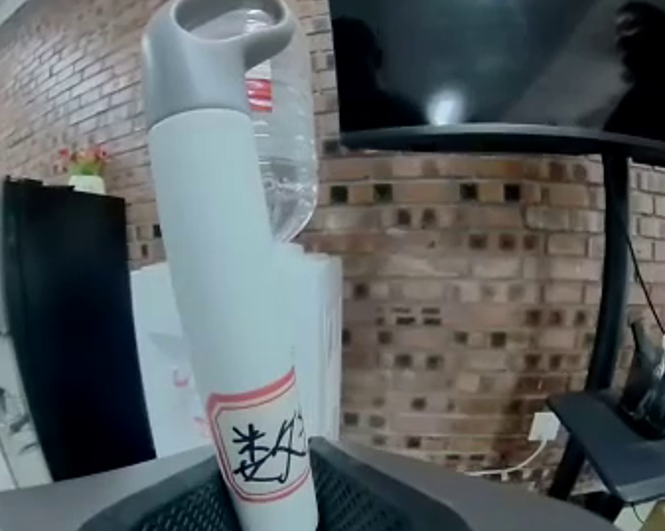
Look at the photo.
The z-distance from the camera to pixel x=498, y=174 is 71.6 centimetres.
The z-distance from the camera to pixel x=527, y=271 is 72.5 centimetres.
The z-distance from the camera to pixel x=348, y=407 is 81.4 centimetres.
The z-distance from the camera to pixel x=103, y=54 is 83.9 centimetres.
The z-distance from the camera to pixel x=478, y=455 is 77.4 centimetres.
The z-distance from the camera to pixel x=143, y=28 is 81.2 centimetres.
